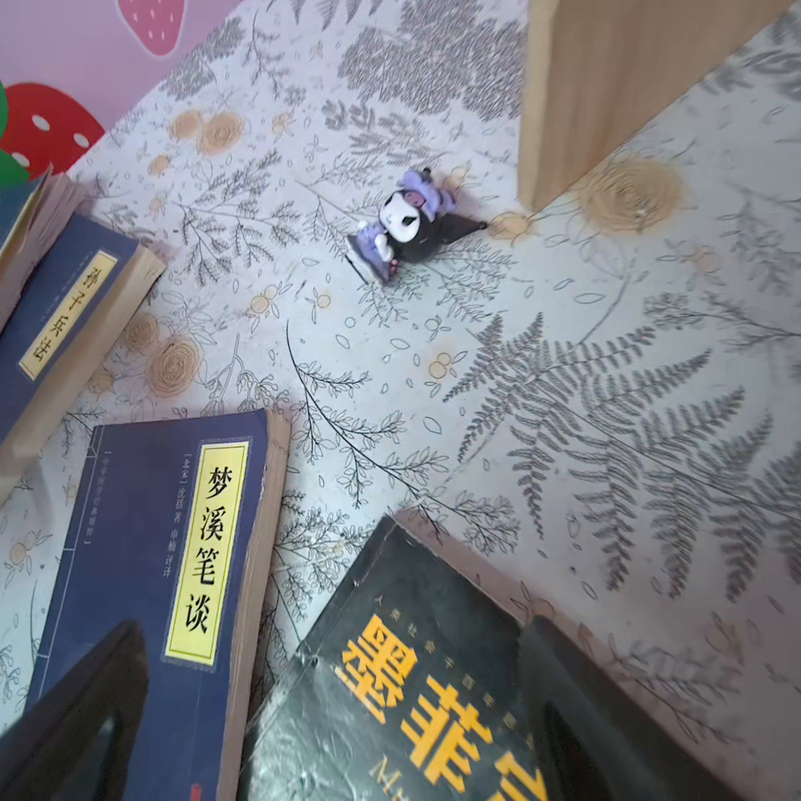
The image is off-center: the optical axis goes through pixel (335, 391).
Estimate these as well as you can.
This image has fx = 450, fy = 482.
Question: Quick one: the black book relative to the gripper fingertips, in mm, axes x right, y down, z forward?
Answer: 23, 62, 73

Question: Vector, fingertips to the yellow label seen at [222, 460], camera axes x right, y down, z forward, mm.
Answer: -55, -18, 133

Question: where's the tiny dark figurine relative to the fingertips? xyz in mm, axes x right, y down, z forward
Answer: 42, -127, 125

